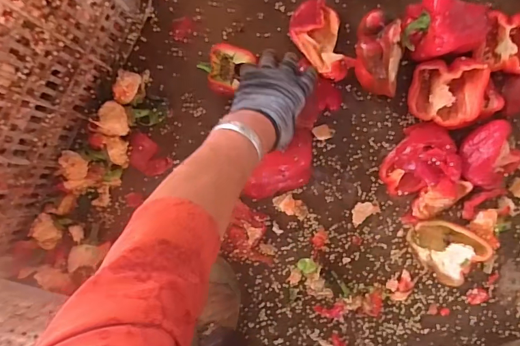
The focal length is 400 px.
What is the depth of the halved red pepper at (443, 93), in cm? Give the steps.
Opposite edges: (408, 91), (486, 91)
True size ≈ 11.0 cm
Size in pixels = 486 - 408 = 78 px
Depth = focal length · true size / size in pixels = 400 · 11.0 / 78 = 56.4 cm
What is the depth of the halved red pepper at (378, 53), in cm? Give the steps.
Opposite edges: (382, 10), (372, 93)
True size ≈ 11.3 cm
Size in pixels = √((382 - 372)² + (93 - 10)²) = 84 px
Depth = focal length · true size / size in pixels = 400 · 11.3 / 84 = 53.8 cm
